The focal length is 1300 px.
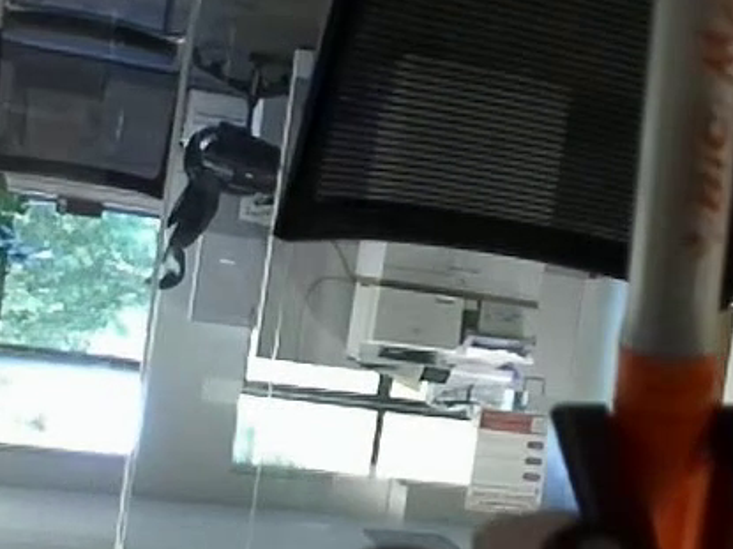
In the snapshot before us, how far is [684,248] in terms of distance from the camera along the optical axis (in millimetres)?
154

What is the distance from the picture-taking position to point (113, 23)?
158.27 inches

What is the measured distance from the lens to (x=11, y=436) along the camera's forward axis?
17.201 feet

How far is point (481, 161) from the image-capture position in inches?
46.34

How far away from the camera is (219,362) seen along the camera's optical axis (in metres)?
5.128

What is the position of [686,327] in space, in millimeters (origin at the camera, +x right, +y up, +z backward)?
(39, -6, -155)

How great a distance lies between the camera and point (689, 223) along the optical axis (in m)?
0.153

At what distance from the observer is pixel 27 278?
510.7 centimetres

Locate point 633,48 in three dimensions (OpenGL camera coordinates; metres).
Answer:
(0.240, 0.202, -1.169)

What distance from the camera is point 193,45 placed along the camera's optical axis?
160.29 inches

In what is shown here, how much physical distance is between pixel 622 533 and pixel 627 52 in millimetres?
1086

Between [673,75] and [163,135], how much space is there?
13.286ft

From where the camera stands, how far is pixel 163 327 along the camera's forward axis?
507.5cm

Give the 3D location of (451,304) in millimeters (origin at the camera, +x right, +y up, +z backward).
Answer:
(337, -122, -5116)

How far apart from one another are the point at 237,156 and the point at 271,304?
2.845ft
